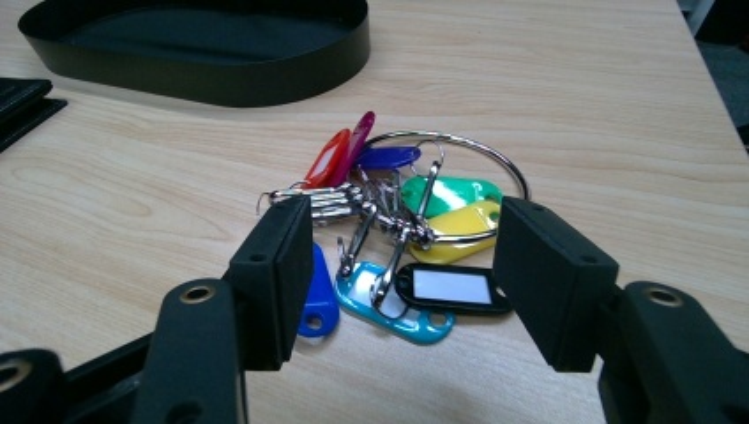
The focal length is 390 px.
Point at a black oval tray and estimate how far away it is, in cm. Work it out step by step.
Position in the image: (226, 53)
Edges: (37, 53), (368, 53)
Size in the image = 368 - 37 = 331 px
Real size: about 24.8 cm
Distance from the camera = focal length * real size / size in the image = 390 * 24.8 / 331 = 29.2 cm
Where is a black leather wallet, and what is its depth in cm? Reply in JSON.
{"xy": [27, 108], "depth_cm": 25.3}
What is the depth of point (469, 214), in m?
0.17
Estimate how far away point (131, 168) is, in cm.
21.4
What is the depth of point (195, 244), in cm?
17.4
